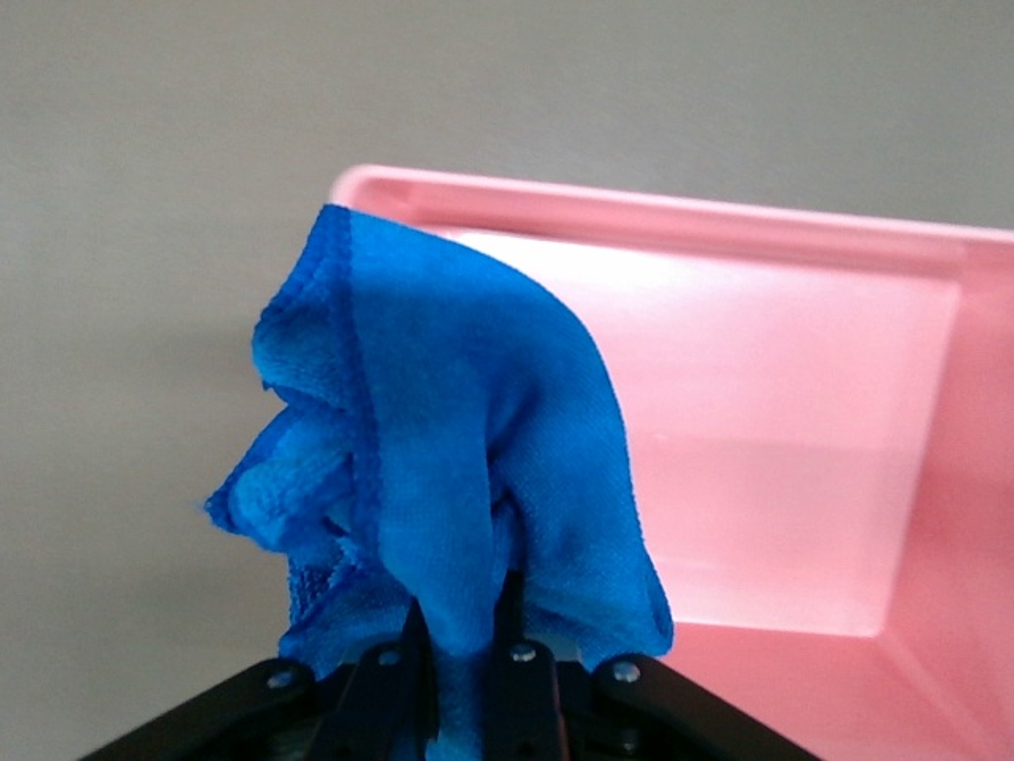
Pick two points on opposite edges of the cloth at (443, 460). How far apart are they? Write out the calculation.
Real size: about 9.2 cm
Endpoints: (271, 550), (607, 375)
Apparent size = sqrt((607 - 271)^2 + (550 - 375)^2) = 379 px
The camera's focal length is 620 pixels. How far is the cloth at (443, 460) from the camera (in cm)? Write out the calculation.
Distance from the camera = focal length * real size / apparent size = 620 * 9.2 / 379 = 15.1 cm
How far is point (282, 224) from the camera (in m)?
0.325
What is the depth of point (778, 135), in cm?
31.7
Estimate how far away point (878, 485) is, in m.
0.351
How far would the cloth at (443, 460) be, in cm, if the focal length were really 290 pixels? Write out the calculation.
Distance from the camera = focal length * real size / apparent size = 290 * 9.2 / 379 = 7.0 cm
